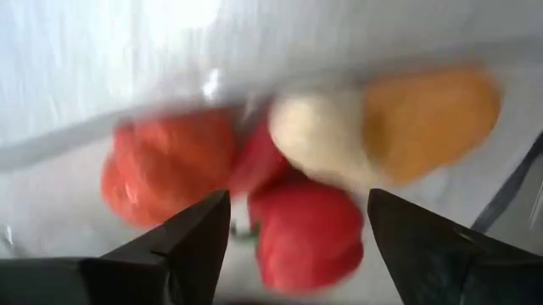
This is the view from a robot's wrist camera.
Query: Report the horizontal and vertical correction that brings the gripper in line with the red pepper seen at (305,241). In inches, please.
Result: 0.4 to the right, then 2.1 down
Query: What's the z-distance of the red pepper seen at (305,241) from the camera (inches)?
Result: 6.7
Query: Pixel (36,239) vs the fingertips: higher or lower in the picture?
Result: lower
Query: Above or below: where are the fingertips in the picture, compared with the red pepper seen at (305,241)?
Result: above
